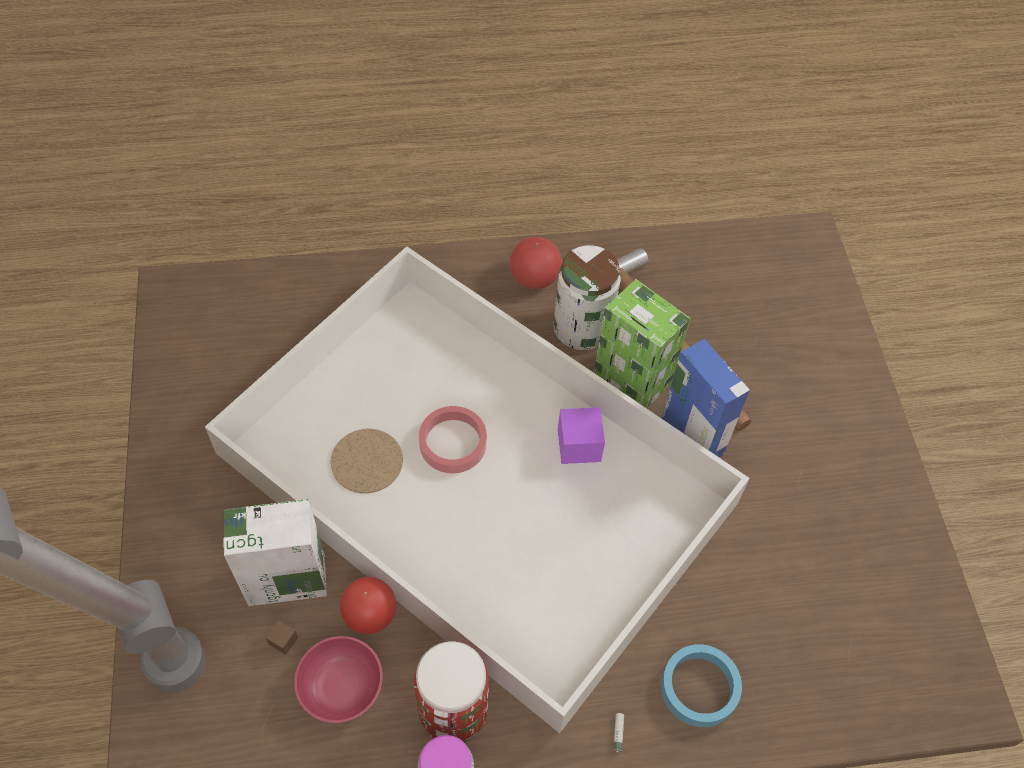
Query: What is the depth value of the cube near (282, 637) (feet)?
Result: 4.5
Query: Checking: how far is the box near (705, 398) from my camera right now (feet)?
Result: 4.7
Query: Guess how far pixel (69, 747) is from the lens. [feet]
Result: 6.6
Query: what is distance between the box near (705, 398) and pixel (243, 749)
[feet]
Result: 2.3
Query: How far are the cube near (282, 637) and pixel (719, 342) from each other (feet)?
Result: 2.5
